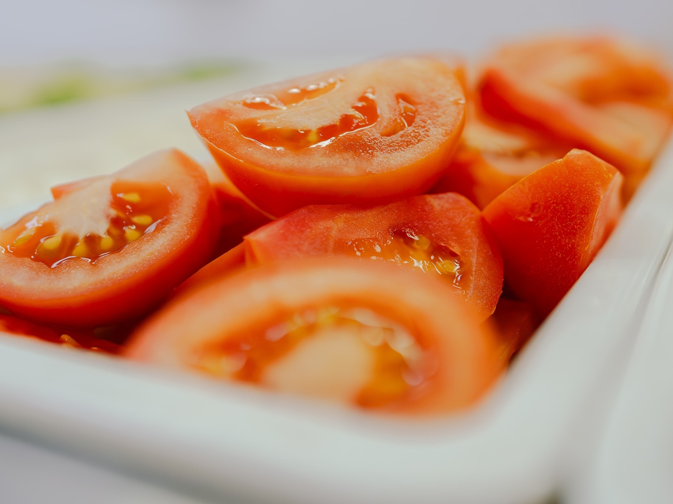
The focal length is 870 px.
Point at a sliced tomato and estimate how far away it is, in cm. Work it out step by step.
Position in the image: (330, 336)
Edge pixels: (143, 323), (495, 349)
Apparent size = √((495 - 143)² + (349 - 323)²) = 353 px
Physical size ≈ 6.0 cm
Distance = focal length × physical size / apparent size = 870 × 6.0 / 353 = 14.8 cm
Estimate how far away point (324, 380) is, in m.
0.140
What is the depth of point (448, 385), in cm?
13.5
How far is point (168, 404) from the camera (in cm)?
13.0
